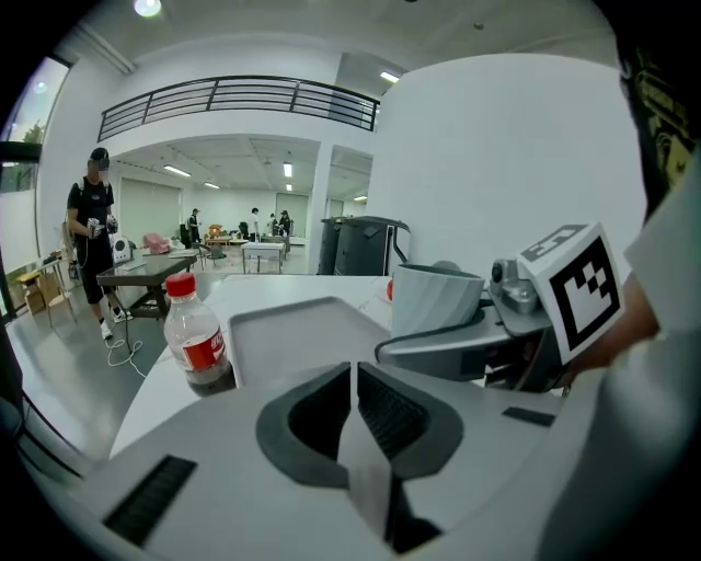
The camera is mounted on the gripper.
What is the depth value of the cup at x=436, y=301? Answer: 11.0 cm.
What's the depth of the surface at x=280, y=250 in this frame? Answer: 274.5 cm.
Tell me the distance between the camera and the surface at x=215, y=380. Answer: 14.0 cm.
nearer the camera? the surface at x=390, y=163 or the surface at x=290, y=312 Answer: The surface at x=290, y=312.
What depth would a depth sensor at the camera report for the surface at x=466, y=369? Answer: 8.7 cm.
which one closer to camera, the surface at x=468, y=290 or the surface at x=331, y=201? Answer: The surface at x=468, y=290.
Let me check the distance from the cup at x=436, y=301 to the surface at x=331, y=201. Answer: 495.7 cm.
